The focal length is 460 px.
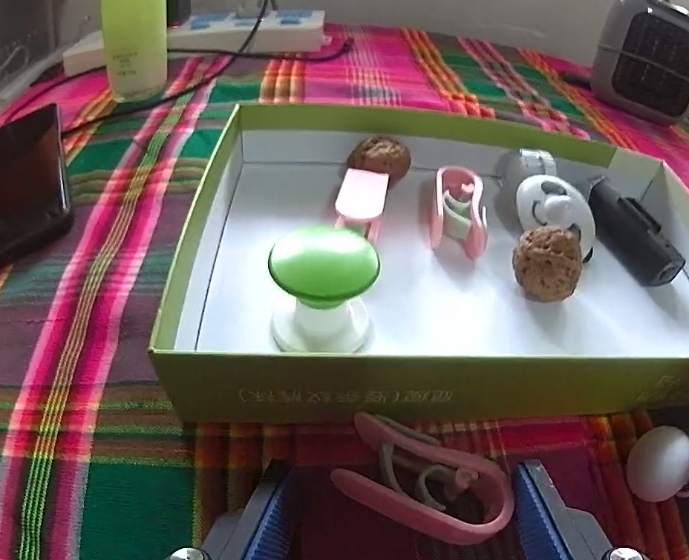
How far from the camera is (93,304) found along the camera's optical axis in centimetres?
16.0

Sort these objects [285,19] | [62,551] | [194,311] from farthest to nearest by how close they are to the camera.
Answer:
[285,19], [194,311], [62,551]

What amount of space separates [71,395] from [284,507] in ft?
0.291

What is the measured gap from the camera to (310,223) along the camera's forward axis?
196mm

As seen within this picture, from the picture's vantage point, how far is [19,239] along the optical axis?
0.177 metres

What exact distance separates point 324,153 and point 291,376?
0.142m

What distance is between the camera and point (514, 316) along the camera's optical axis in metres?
0.167

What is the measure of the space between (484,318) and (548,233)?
0.041 m

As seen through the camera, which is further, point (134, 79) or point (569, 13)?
point (569, 13)

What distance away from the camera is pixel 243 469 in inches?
4.78

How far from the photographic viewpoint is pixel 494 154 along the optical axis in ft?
0.735

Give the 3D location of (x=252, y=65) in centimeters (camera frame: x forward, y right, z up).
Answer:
(34.0, -7.8, 17.6)

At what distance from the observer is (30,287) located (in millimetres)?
167

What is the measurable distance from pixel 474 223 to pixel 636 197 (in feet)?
0.455

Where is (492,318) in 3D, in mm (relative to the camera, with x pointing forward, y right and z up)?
(165, 55, -14)

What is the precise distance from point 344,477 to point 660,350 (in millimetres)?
146

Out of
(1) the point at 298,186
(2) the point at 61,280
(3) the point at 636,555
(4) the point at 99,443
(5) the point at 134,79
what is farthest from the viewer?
(5) the point at 134,79

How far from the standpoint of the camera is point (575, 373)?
0.377ft

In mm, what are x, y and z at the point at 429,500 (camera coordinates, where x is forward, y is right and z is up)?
(110, 22, -58)

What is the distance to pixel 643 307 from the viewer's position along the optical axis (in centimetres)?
17.7

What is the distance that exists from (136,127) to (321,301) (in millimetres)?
216

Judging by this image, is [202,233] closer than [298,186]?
Yes

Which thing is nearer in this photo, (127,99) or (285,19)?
(127,99)
